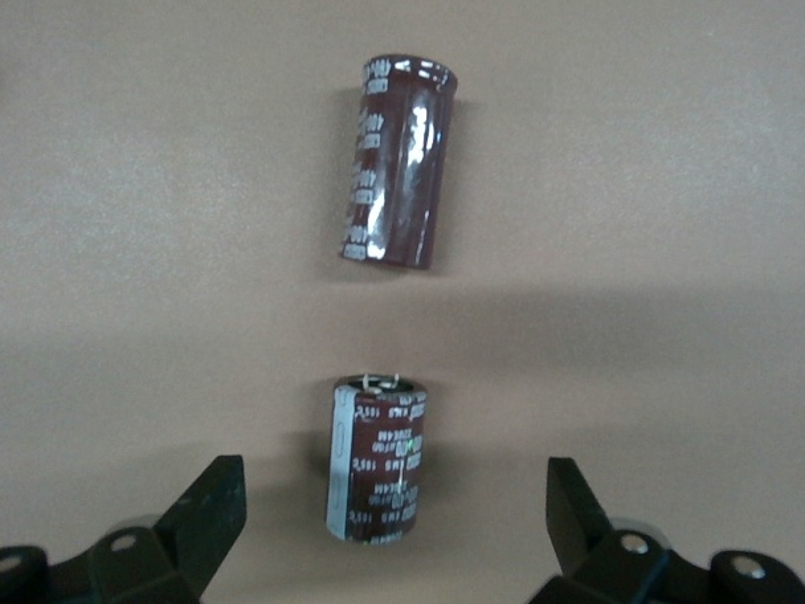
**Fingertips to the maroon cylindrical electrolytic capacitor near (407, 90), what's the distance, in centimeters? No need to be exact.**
approximately 12 centimeters

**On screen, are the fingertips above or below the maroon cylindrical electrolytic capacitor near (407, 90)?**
below

